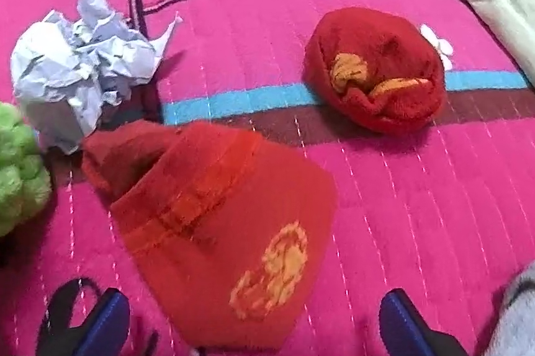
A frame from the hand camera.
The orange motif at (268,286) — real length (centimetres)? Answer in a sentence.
The real-world length of the orange motif at (268,286) comes to approximately 3.3 cm.

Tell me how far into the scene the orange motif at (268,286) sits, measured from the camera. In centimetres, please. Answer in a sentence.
The distance between the lens and the orange motif at (268,286) is 11.2 cm.

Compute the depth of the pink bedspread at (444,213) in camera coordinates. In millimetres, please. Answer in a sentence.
From where the picture was taken, the pink bedspread at (444,213) is about 156 mm away.

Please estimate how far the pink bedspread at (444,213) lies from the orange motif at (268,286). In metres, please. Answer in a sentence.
The pink bedspread at (444,213) and the orange motif at (268,286) sit about 0.094 m from each other.

